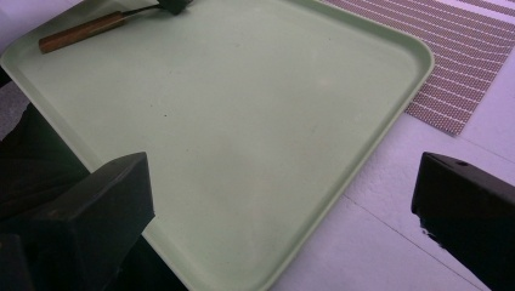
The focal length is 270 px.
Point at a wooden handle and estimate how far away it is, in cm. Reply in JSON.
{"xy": [109, 21], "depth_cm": 30.5}
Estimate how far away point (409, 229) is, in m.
0.168
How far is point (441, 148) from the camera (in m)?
0.193
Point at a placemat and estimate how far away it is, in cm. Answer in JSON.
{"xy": [469, 39], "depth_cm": 24.3}
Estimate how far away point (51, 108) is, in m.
0.253
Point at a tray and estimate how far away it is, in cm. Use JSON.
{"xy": [258, 90], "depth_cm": 23.7}
